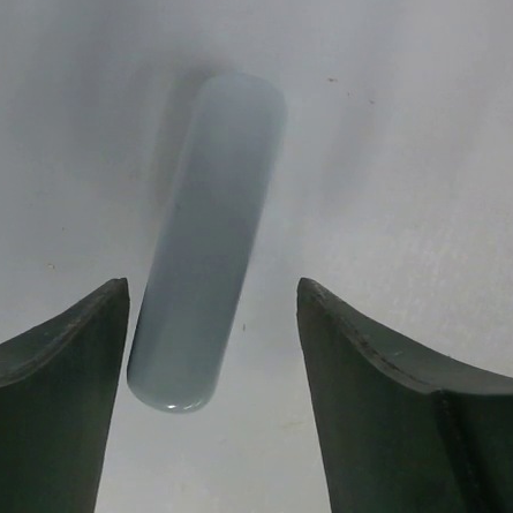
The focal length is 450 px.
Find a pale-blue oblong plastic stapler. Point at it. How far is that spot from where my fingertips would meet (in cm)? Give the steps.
Where the fingertips would meet: at (210, 280), depth ≈ 14.9 cm
Pale-blue oblong plastic stapler: at (210, 236), depth ≈ 14.3 cm
Ahead = object depth - fingertip depth = 14.3 - 14.9 = -0.6 cm
Right of the fingertips ≈ 0.0 cm
Down from the fingertips ≈ -1.4 cm
Total distance = sqrt(ahead^2 + right^2 + down^2) = sqrt((-0.6)^2 + 0.0^2 + (-1.4)^2) = 1.5 cm
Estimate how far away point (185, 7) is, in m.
0.168
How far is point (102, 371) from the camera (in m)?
0.118
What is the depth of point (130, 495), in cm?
19.7
